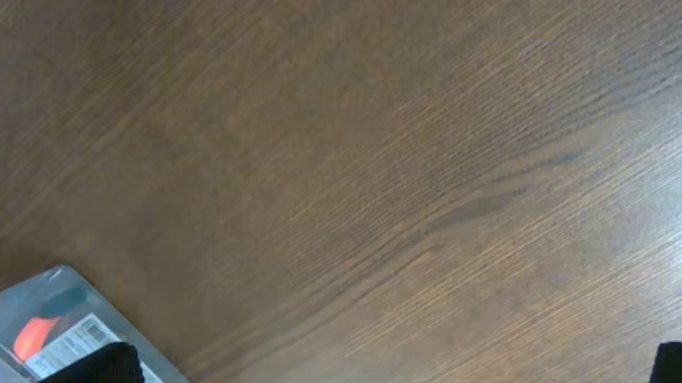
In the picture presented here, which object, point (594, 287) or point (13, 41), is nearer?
point (594, 287)

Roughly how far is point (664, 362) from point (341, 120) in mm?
244

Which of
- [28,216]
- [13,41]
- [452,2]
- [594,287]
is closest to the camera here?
[452,2]

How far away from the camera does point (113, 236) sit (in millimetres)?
367

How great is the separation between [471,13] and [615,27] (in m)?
0.077

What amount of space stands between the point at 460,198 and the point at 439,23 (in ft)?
0.332

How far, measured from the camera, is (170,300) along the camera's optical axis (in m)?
0.372

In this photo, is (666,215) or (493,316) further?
(493,316)

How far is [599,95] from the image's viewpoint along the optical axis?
278 mm

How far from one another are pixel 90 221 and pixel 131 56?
0.379ft

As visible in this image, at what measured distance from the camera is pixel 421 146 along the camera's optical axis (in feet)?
1.007

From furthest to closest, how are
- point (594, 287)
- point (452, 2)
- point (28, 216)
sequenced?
1. point (28, 216)
2. point (594, 287)
3. point (452, 2)

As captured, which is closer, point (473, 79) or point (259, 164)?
point (473, 79)

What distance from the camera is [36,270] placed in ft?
1.274

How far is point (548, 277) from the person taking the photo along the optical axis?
312 mm

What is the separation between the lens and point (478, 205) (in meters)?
0.309

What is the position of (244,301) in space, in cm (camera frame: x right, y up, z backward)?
(-6.3, -7.3, -36.1)

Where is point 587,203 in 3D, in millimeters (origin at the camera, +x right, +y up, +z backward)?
(143, -7, -295)

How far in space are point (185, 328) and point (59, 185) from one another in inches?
4.94

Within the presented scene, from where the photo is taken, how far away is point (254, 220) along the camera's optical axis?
0.342 meters

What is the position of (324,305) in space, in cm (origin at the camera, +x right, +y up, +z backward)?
(-1.0, -7.3, -34.9)

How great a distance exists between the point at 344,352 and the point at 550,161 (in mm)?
181

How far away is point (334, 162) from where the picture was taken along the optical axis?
0.321 meters
